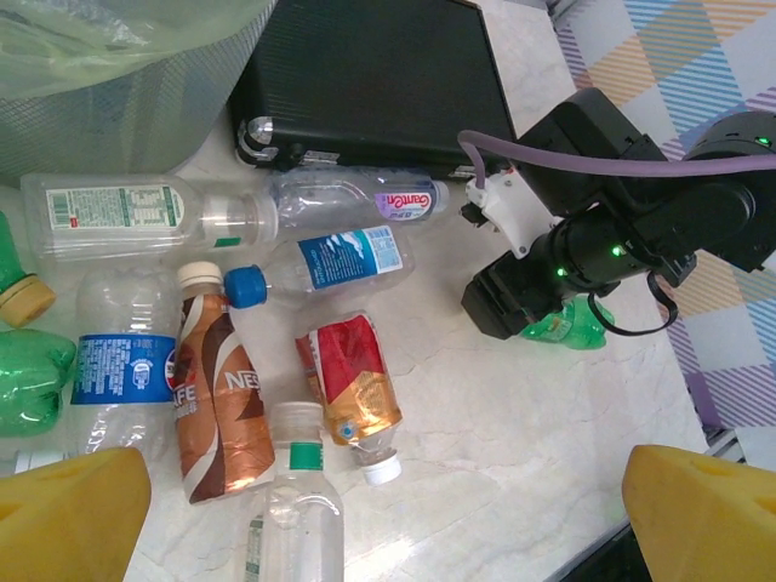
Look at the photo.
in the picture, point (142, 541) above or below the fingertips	below
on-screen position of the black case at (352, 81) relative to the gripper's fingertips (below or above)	above
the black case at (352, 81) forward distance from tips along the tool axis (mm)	393
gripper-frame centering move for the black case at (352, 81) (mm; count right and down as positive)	[-25, -56]
